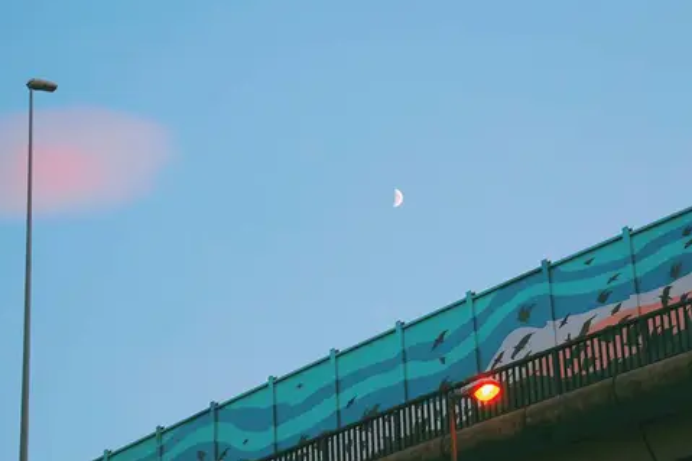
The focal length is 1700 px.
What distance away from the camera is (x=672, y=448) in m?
37.0

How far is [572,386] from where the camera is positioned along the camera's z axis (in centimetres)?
3822

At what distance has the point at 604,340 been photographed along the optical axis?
3811cm

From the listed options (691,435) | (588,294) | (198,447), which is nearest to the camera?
(691,435)

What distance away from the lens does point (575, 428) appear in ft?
124

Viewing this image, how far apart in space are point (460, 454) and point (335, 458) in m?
5.20

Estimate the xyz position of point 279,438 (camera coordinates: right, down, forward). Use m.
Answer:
(-2.06, 6.47, 52.79)

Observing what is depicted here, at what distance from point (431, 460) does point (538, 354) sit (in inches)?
152

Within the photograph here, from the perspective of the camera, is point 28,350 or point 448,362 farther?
point 448,362

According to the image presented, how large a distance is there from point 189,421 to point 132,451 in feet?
11.2

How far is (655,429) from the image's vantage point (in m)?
37.3

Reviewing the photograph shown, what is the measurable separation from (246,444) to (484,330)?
34.3ft

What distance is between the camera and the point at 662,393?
3573cm

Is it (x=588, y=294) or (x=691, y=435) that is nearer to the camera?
(x=691, y=435)

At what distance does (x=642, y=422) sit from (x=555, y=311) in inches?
338

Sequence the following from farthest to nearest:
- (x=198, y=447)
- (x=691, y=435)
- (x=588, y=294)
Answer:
(x=198, y=447) > (x=588, y=294) > (x=691, y=435)

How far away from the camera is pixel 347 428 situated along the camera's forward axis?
44098 mm

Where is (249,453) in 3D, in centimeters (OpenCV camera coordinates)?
(-306, 704, 5374)

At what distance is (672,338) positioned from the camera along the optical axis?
36380 mm

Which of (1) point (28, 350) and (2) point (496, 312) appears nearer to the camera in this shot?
(1) point (28, 350)

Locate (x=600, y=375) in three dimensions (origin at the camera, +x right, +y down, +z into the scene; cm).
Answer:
(562, 319, 3746)

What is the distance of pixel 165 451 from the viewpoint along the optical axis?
188 feet

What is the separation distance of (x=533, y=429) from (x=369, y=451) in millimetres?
6333
